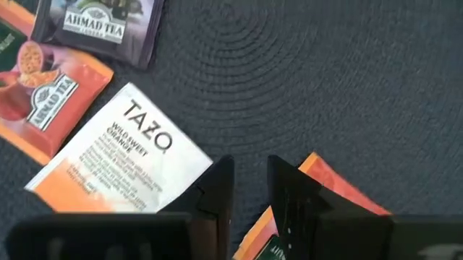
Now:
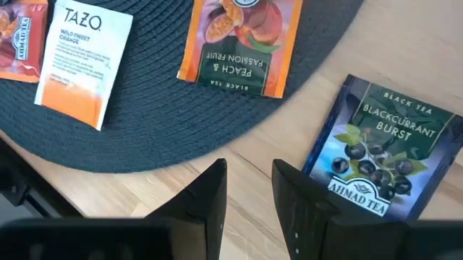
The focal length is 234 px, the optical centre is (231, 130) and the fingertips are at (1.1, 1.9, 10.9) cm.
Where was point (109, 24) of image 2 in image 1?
[179, 155]
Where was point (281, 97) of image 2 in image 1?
out of view
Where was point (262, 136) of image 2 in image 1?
out of view
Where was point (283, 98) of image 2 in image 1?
out of view
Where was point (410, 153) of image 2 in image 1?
out of view
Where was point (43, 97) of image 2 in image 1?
[41, 183]
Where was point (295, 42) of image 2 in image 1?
out of view
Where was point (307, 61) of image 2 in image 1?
out of view
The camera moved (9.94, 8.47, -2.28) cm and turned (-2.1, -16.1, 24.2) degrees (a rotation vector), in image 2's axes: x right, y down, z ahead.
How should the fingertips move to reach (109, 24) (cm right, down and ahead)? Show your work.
In image 1: (179, 155)
Lens distortion: small
Without the rotation = (179, 155) rotated by (2.1, 16.1, -24.2) degrees = (256, 151)
Shift in x = 256 - 109 = 147 px
Pixels from centre = 256 - 231 = 25 px
Depth = (focal length * move right - pixels from centre * move ahead) / shift = (234 * 9.94 - 25 * (-2.28)) / 147 = (2325.96 - (-57)) / 147 = 2382.96 / 147 = 16.2 cm
Right of the camera = (x - centre x) * depth / focal length = (109 - 231) * 16.2 / 234 = -8.4 cm
Down from the camera = (y - centre y) * depth / focal length = (24 - 130) * 16.2 / 234 = -7.3 cm
Offset = (right, down, depth) - fingertips = (-8.4, -7.3, 16.2) - (1.1, 1.9, 10.9) = (-9.5, -9.2, 5.3) cm
Would closing now pinch that exact spot? no
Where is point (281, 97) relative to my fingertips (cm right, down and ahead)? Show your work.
In image 1: out of view, so can't triangulate
Depth by eye ~ 13.7 cm
Right of the camera = (x - centre x) * depth / focal length = (281 - 231) * 13.7 / 234 = 2.9 cm
Down from the camera = (y - centre y) * depth / focal length = (97 - 130) * 13.7 / 234 = -1.9 cm
Offset = (right, down, depth) - fingertips = (2.9, -1.9, 13.7) - (1.1, 1.9, 10.9) = (1.8, -3.8, 2.8) cm
Would closing now pinch that exact spot? no
